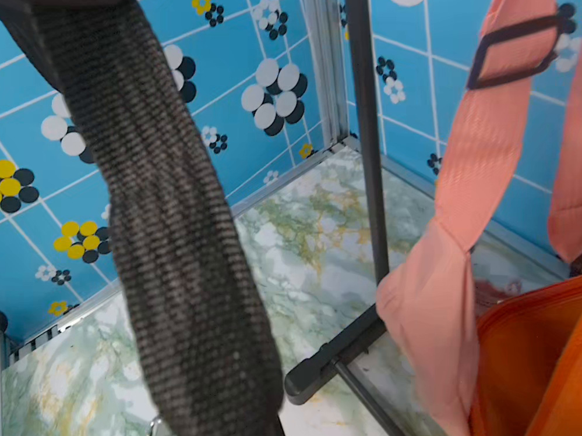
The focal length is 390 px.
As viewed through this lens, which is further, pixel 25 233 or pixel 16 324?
pixel 16 324

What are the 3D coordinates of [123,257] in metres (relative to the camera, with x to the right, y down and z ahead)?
(-0.029, 0.006, 0.064)

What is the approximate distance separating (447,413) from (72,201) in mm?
540

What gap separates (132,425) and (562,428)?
1.439ft

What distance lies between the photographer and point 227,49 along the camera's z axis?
0.604 metres

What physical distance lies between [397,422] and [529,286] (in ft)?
0.773

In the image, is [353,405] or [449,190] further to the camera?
[353,405]

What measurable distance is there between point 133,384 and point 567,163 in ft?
1.674

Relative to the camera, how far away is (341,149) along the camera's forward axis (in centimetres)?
77.5

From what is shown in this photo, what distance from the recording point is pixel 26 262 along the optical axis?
0.573 meters

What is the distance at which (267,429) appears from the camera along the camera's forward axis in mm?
68

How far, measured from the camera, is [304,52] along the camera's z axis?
2.284 feet

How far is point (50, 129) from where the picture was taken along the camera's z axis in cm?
49.3

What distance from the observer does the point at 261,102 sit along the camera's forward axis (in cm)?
69.7

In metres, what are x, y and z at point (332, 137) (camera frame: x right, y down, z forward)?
(0.077, -0.157, 0.818)

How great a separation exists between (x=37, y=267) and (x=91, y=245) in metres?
0.093

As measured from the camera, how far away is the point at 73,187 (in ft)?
1.829

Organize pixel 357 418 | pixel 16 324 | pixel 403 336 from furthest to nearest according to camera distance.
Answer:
pixel 16 324 → pixel 357 418 → pixel 403 336

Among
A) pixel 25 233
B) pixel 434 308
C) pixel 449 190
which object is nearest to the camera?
pixel 449 190

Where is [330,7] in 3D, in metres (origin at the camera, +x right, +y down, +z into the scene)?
(0.061, -0.329, 0.652)

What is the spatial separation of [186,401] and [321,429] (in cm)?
44.7

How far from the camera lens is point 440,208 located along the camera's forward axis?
290 mm
